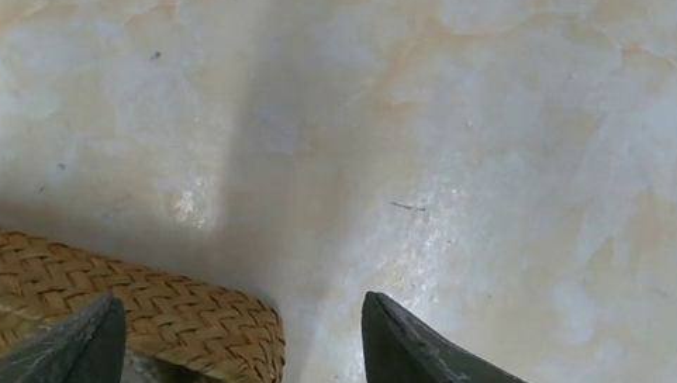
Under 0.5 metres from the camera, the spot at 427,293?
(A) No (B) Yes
B
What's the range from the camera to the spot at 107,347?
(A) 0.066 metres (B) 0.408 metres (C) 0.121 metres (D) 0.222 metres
C
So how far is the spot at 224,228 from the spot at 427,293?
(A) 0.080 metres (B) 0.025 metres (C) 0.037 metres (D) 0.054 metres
A
